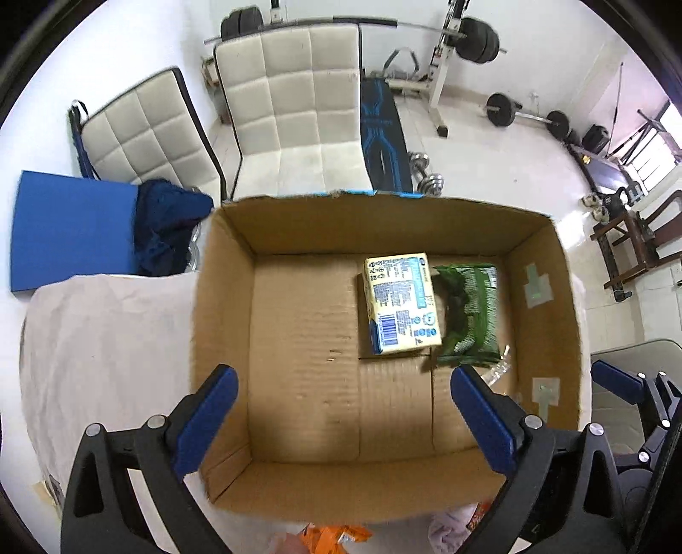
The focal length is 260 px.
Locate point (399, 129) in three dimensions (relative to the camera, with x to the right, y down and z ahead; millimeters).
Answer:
(274, -790, 1111)

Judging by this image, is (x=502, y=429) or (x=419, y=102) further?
(x=419, y=102)

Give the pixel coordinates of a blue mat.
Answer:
(73, 226)

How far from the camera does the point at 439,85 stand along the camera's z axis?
4.014ft

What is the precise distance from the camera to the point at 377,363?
0.866 feet

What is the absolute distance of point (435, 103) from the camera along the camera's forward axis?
53.66 inches

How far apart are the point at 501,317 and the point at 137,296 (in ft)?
1.56

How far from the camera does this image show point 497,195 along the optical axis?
1.22m

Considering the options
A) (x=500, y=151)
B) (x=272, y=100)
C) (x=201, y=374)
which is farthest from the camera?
(x=500, y=151)

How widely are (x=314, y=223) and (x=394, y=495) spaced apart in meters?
0.25

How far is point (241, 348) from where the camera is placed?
0.799ft

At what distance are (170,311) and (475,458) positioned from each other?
0.39 meters

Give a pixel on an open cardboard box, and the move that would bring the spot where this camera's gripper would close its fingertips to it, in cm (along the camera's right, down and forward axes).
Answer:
(222,324), offset (-10.6, -0.3, 7.8)

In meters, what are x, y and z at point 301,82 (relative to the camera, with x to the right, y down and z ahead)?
(-0.117, -0.557, 0.541)

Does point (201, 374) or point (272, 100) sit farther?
point (272, 100)

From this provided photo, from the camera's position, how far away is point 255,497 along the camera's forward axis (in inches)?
5.94

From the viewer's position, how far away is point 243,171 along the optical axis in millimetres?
716

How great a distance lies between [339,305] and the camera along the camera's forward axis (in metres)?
0.28

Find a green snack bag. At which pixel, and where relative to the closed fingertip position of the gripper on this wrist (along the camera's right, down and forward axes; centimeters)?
[469, 315], offset (12.3, -0.7, 10.4)

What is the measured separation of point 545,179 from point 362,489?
2.02 meters
